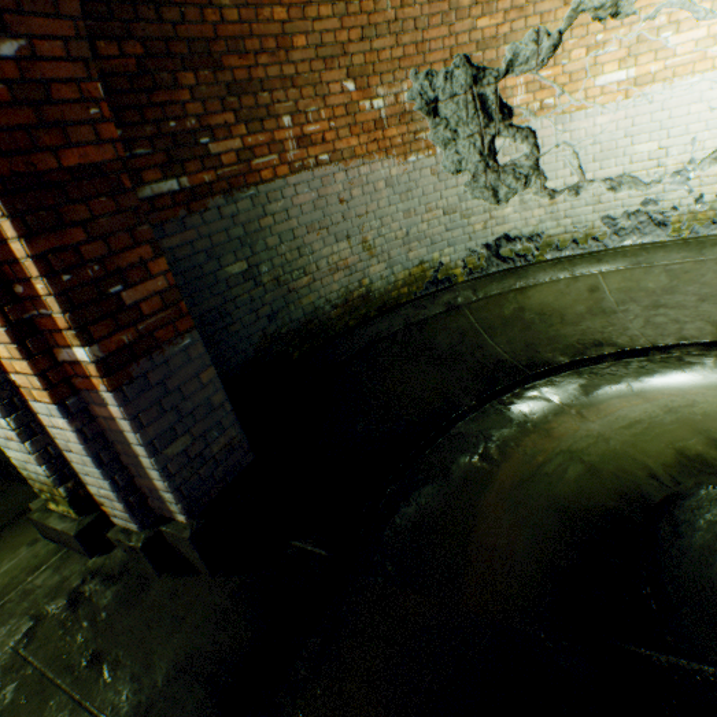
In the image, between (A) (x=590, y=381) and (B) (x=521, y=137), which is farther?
(B) (x=521, y=137)

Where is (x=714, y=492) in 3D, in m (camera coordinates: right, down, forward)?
(2.21, 0.84, 2.57)

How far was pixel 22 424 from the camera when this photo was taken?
274cm

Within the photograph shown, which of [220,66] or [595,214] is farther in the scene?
[595,214]

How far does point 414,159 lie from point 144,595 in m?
4.56

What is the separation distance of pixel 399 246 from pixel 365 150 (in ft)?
3.47

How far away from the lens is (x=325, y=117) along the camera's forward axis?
4.20m

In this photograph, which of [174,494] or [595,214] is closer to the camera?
[174,494]

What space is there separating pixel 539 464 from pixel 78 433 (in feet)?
10.3

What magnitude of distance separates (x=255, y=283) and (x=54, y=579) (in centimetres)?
262

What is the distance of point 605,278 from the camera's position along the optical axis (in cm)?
513

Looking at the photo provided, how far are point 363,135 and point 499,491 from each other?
3603 mm

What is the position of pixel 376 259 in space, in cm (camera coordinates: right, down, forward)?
(21, -110, 494)

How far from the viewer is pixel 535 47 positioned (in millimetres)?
4411

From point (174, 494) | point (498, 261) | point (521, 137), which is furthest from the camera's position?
point (498, 261)

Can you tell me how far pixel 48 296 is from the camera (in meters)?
2.27

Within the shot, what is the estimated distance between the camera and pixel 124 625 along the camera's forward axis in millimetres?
2688

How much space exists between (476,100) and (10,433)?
4.98 meters

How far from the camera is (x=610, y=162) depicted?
4810 mm

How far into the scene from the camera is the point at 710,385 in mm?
3631

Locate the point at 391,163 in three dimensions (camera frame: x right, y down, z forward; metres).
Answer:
(0.36, -2.05, 4.68)

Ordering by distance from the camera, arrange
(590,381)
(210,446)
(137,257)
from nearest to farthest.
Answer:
(137,257) → (210,446) → (590,381)

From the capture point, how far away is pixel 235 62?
3.56 m
